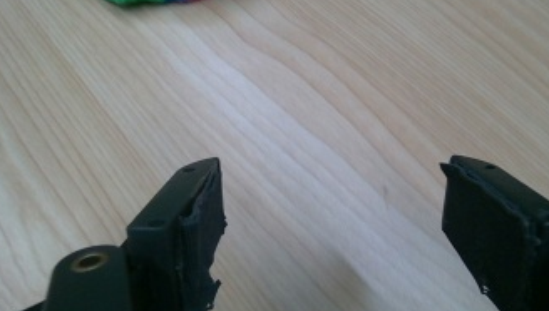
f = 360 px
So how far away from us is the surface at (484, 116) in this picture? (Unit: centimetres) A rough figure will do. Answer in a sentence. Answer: The depth of the surface at (484, 116) is 17 centimetres.
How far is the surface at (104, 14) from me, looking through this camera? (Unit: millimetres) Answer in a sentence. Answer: The surface at (104, 14) sits 175 millimetres from the camera.
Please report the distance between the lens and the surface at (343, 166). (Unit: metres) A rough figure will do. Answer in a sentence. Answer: From where the picture was taken, the surface at (343, 166) is about 0.15 metres away.
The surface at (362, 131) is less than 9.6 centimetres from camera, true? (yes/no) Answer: No.
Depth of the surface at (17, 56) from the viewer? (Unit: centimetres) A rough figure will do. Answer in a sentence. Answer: The z-distance from the camera to the surface at (17, 56) is 16 centimetres.
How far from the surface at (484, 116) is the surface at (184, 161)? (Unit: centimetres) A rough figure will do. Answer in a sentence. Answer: In the real scene, the surface at (184, 161) and the surface at (484, 116) are separated by 14 centimetres, point to point.
